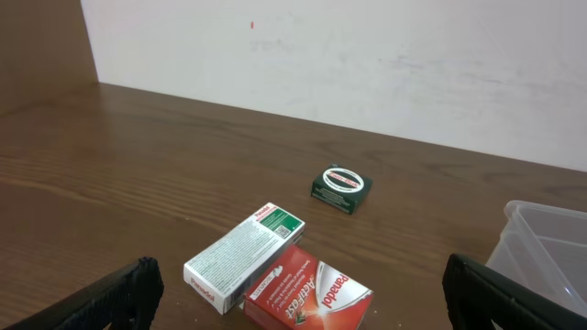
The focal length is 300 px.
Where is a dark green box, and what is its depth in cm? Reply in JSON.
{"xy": [341, 187], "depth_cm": 38.9}
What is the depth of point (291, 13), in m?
0.53
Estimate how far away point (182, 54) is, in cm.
60.2
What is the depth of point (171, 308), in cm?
25.1
